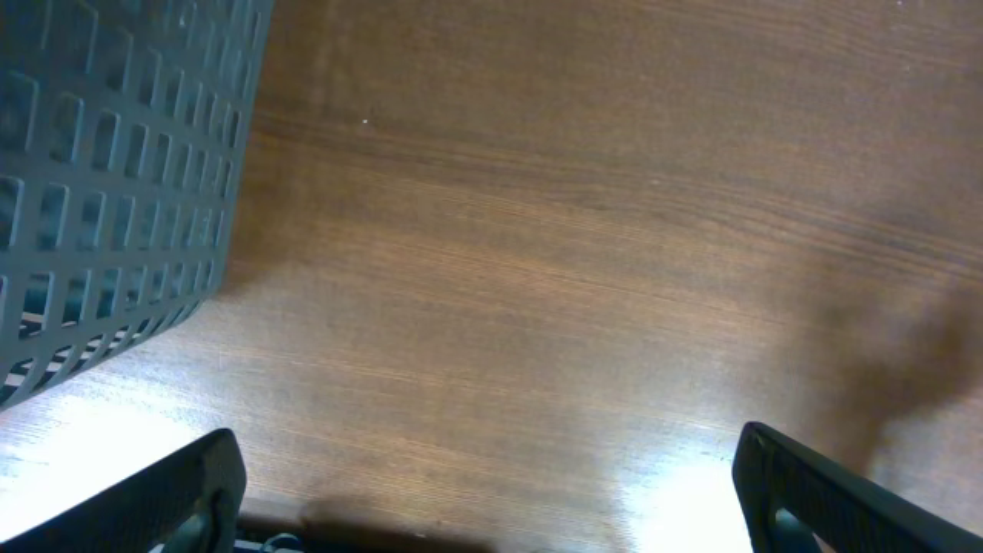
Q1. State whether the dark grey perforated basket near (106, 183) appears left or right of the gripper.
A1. left

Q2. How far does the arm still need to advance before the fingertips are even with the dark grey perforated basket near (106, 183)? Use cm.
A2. roughly 15 centimeters

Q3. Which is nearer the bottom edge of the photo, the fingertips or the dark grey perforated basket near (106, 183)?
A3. the fingertips

